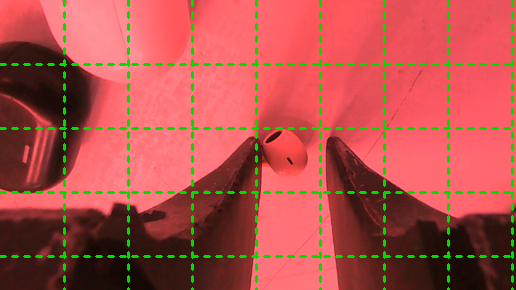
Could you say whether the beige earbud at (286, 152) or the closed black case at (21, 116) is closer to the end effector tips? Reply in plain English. Closest is the beige earbud.
